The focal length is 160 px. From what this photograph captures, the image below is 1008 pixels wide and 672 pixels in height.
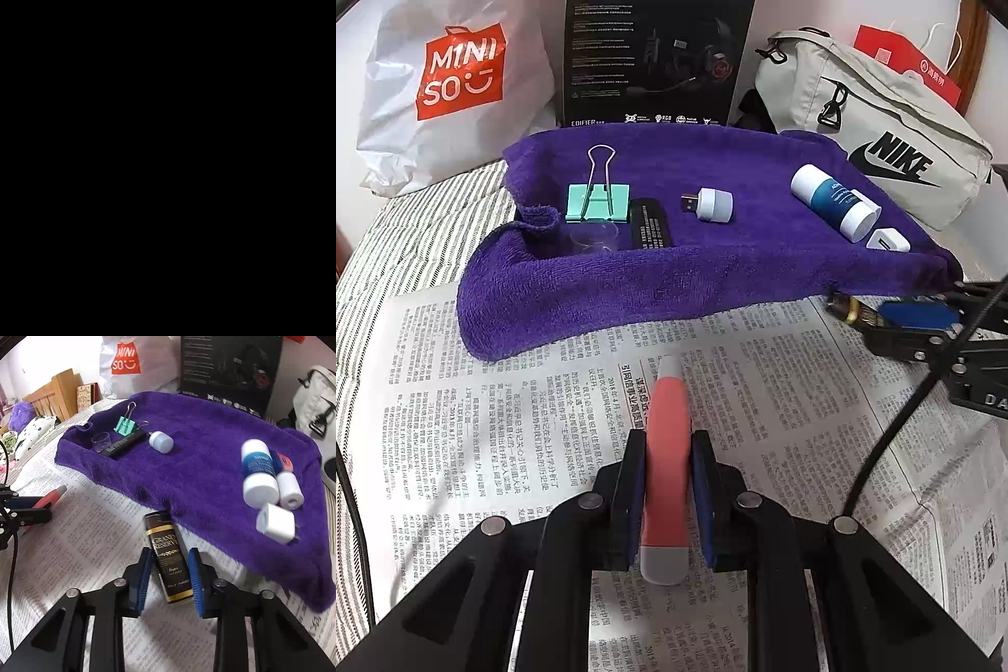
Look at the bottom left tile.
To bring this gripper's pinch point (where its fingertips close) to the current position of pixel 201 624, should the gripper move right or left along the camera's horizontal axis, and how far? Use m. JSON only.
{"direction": "right", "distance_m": 0.021}

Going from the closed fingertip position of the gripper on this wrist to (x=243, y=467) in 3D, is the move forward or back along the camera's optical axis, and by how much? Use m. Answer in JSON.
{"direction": "forward", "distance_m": 0.022}

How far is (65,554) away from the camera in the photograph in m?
0.124

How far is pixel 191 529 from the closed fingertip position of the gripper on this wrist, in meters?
0.027

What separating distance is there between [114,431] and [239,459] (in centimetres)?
19.2

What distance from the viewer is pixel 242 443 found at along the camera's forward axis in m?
0.205

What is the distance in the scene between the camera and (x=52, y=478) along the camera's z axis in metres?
0.185

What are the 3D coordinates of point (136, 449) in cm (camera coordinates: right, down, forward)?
(-4.1, -7.1, 19.6)

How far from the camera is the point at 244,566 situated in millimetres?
116

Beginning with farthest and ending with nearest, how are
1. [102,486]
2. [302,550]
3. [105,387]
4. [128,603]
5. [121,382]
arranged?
[105,387], [121,382], [102,486], [302,550], [128,603]

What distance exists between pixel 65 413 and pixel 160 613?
971mm

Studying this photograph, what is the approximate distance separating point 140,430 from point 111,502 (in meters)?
0.116

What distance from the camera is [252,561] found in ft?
0.338

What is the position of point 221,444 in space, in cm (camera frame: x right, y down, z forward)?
(7.4, -8.3, 20.2)

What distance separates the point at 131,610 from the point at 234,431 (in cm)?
26.0

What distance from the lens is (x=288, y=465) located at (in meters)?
0.156

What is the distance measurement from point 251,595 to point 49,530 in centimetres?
19.0

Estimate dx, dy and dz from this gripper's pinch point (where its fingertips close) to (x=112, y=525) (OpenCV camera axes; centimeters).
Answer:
(-5.6, -2.2, 1.5)

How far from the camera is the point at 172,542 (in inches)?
4.69

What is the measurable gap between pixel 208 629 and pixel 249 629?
3.4 centimetres

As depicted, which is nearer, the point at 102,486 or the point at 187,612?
the point at 187,612

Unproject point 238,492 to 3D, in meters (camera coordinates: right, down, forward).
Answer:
(0.073, -0.013, 0.154)

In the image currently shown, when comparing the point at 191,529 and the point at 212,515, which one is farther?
the point at 191,529

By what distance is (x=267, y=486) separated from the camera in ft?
0.381

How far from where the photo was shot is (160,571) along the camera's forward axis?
0.109 metres

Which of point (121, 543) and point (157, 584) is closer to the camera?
point (157, 584)

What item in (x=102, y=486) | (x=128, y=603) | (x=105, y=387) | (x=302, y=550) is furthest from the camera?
(x=105, y=387)
